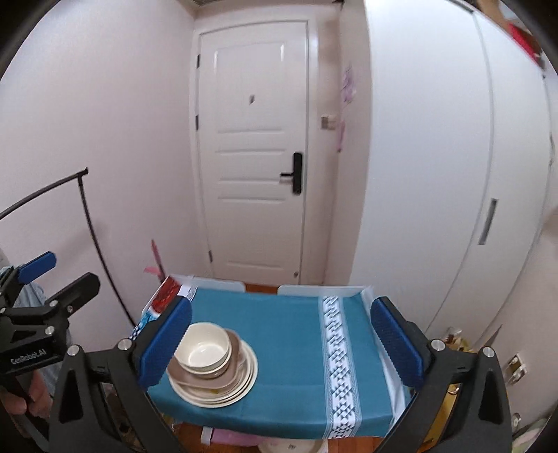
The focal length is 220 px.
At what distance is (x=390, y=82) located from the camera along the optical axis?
41.3cm

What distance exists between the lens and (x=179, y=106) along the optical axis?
42.73 inches

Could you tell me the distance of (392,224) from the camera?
24.53 inches

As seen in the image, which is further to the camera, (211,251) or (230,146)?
(211,251)

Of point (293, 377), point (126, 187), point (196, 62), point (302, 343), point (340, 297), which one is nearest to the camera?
point (293, 377)

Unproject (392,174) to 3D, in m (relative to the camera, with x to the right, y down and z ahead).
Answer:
(0.335, -0.174, 0.548)

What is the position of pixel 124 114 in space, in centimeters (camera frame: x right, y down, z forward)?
(-69.9, -54.6, 67.9)

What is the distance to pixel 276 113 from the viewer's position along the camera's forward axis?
3.918 ft

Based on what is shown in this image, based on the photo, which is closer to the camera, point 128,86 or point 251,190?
point 128,86

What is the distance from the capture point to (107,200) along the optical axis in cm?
71.0

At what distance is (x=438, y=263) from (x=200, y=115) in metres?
1.586

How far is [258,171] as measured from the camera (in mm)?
1416

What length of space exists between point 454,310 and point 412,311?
0.250 metres

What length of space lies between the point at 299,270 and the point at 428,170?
1.392 metres

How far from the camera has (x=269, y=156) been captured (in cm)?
135.3

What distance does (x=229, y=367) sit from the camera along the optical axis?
0.347 metres

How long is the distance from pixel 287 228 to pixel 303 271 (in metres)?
0.429
